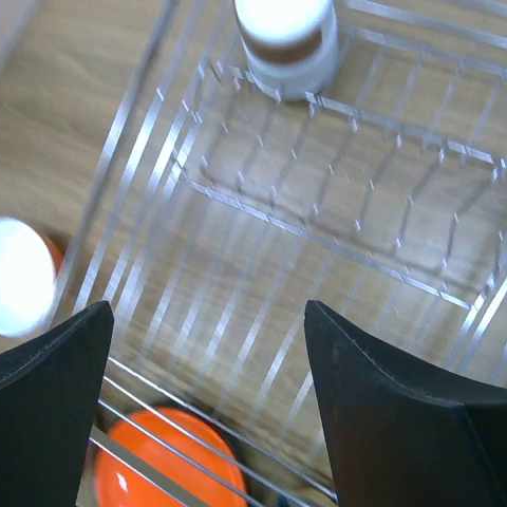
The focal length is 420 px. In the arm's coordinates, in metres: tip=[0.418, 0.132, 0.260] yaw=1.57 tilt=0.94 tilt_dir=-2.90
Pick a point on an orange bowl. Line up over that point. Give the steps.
Orange bowl: at (120, 486)
Where the gripper would land: (302, 282)
Offset right in the picture ≈ -0.175 m
Offset up in the picture ≈ -0.197 m
Picture right, in the arm's axes = (cos(yaw), sin(yaw)) = (cos(1.57), sin(1.57)) = (0.001, 1.000)
Picture up, in the arm's axes = (-sin(yaw), cos(yaw)) = (-1.000, 0.001)
Move = offset right × picture right + offset up × picture up = -0.175 × (0.001, 1.000) + (-0.197) × (-1.000, 0.001) = (0.197, -0.175) m
Target = tip + move = (0.418, 0.132) + (0.197, -0.175) = (0.615, -0.043) m
Length of the move = √(0.197² + (-0.175)²) = 0.264 m
Lined up already (within 0.02 m)? 0.264 ≥ 0.02, so no
